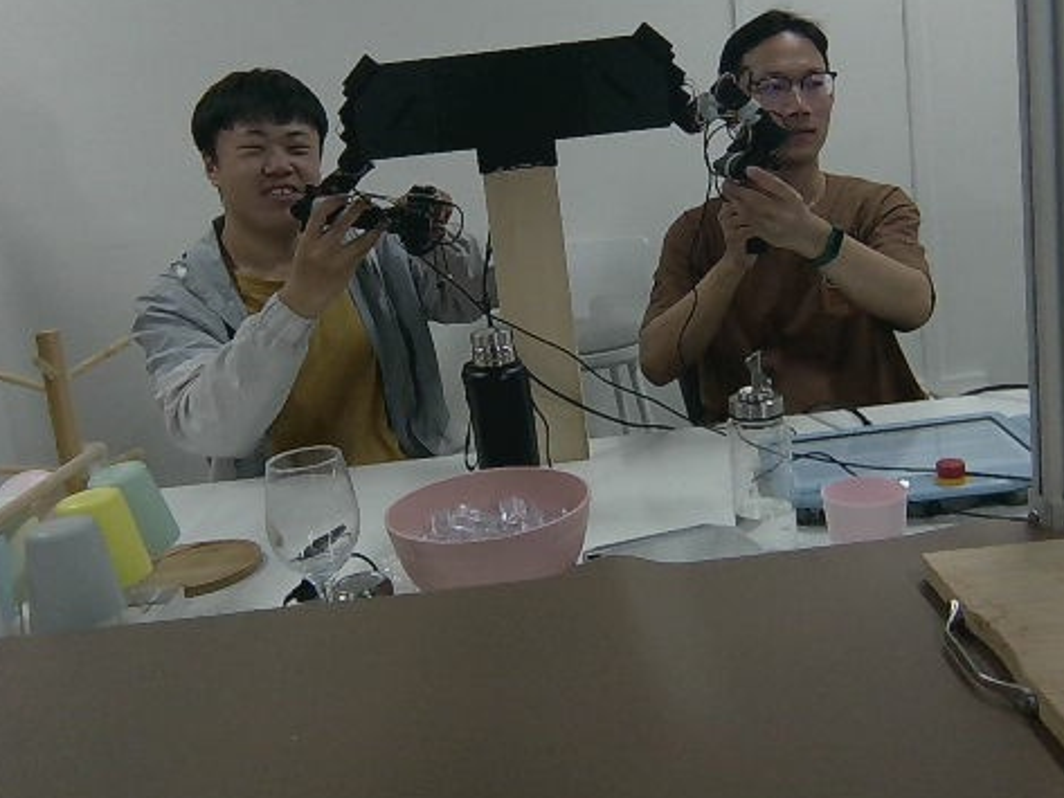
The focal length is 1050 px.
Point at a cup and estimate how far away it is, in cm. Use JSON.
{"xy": [862, 506], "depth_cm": 91.1}
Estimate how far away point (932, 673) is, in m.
0.60
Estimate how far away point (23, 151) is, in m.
2.59
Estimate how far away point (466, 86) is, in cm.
130.9
